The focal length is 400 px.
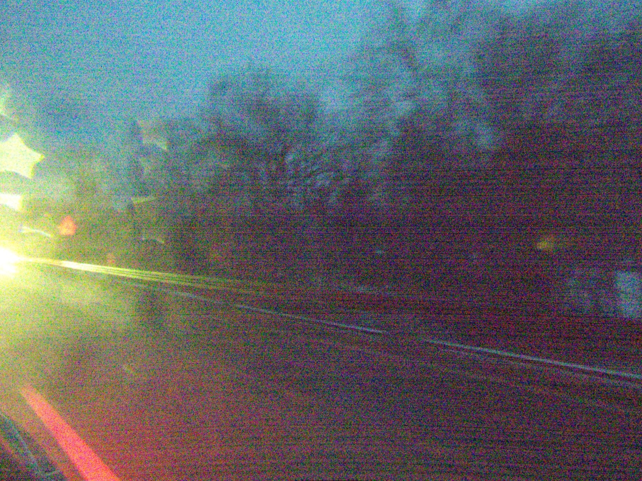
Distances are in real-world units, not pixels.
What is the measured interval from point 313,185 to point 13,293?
46653 mm

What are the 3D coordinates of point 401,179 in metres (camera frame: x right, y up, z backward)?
(6.06, 4.44, -29.84)

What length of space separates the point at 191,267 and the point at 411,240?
114 ft

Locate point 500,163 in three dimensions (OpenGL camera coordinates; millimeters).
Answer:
(11692, 4869, -25541)

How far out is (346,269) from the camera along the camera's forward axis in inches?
1199

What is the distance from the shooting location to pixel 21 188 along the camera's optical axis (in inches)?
896

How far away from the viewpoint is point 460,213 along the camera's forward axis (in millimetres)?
27275

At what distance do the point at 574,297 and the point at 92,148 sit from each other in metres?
82.7

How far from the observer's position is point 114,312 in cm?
1641

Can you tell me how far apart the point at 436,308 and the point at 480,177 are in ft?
48.6

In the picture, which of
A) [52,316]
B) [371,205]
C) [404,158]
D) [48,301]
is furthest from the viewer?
[371,205]

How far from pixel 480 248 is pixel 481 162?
289 inches

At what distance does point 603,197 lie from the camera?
30096mm

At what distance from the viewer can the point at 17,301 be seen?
11.8m

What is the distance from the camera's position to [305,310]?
29.1 meters

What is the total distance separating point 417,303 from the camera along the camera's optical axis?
22.1m

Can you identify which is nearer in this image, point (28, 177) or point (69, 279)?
point (69, 279)

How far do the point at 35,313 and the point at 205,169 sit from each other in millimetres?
32659

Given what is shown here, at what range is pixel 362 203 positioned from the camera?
39.6 m

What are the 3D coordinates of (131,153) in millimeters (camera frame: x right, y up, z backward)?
(-23759, 10711, -51562)

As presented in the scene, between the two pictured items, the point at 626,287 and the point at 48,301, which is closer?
the point at 48,301

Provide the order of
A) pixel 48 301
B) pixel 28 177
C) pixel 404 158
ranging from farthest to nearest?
pixel 404 158 > pixel 28 177 > pixel 48 301

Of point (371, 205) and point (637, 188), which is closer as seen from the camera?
point (637, 188)
